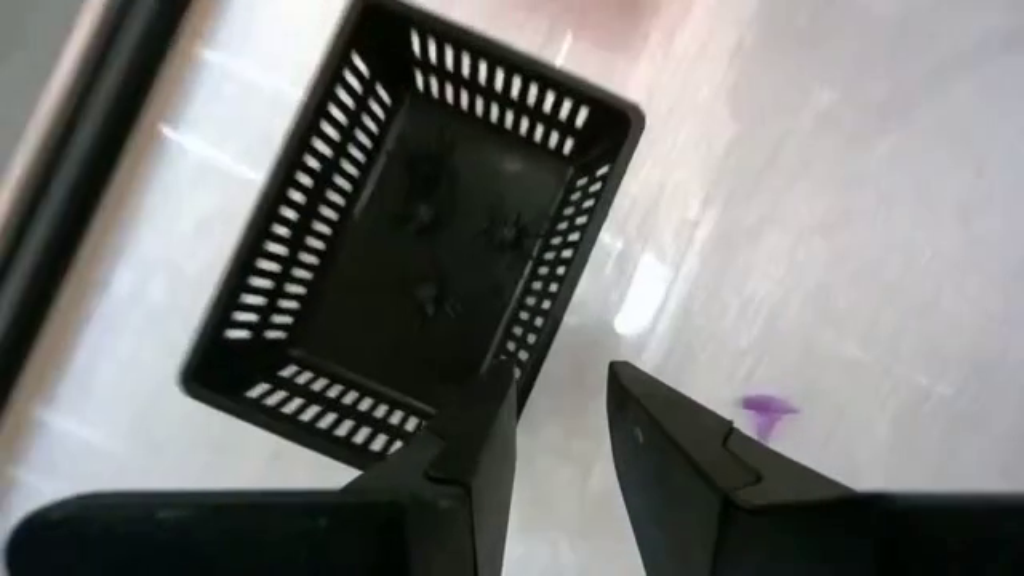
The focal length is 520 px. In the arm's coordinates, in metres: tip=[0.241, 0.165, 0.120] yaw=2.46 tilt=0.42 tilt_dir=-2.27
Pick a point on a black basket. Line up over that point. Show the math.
Black basket: pixel (442, 184)
Spot straight below the gripper: (544, 362)
Error right in the image ≈ -0.042 m
Error up in the image ≈ 0.075 m
Image right, in the arm's axes = (cos(yaw), sin(yaw)) = (cos(2.46), sin(2.46)) = (-0.777, 0.630)
Image up, in the arm's axes = (-sin(yaw), cos(yaw)) = (-0.630, -0.777)
Move = error right × image right + error up × image up = -0.042 × (-0.777, 0.630) + 0.075 × (-0.630, -0.777) = (-0.015, -0.085) m
Target = tip + move = (0.241, 0.165) + (-0.015, -0.085) = (0.226, 0.080) m
Distance to move = √((-0.015)² + (-0.085)²) = 0.086 m
Lined up before the move (within 0.02 m)? 0.086 ≥ 0.02, so no
